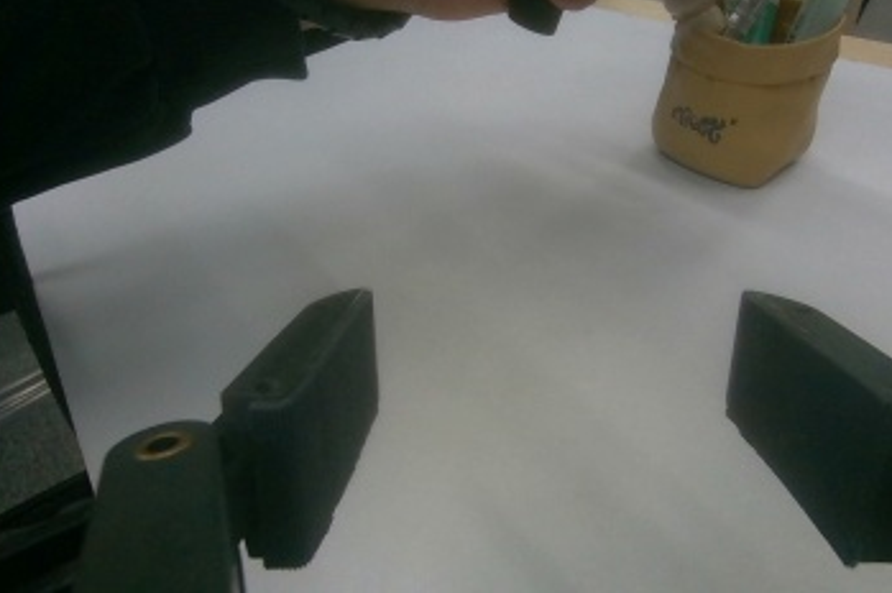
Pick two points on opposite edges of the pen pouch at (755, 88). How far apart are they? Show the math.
True span ~ 7.4 cm
Opposite edges: (672, 63), (816, 107)
Apparent span = sqrt((816 - 672)**2 + (107 - 63)**2) = 151 px
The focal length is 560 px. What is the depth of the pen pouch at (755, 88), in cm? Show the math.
Depth = focal length * true span / apparent span = 560 * 7.4 / 151 = 27.4 cm
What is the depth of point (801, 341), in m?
0.082
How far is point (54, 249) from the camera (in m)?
0.332
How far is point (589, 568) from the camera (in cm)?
17.0
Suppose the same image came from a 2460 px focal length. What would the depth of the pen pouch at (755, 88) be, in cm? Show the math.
Depth = focal length * true span / apparent span = 2460 * 7.4 / 151 = 120.6 cm
